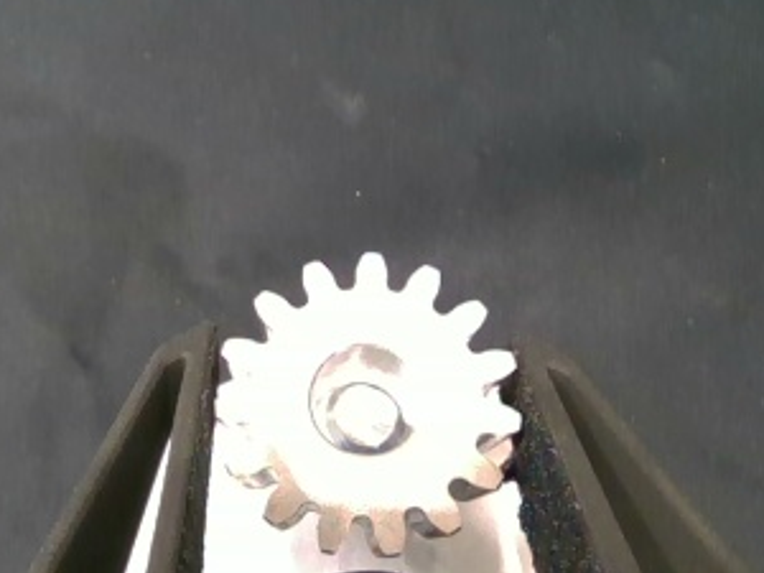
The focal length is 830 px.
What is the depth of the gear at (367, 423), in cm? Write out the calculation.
True size ≈ 3.8 cm
Endpoints: (367, 255), (367, 536)
Size in the image = 536 − 255 = 281 px
Distance from the camera = focal length × true size ÷ size in the image = 830 × 3.8 ÷ 281 = 11.2 cm
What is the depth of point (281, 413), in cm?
11.0
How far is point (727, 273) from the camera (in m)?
0.178
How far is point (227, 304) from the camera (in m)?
0.177
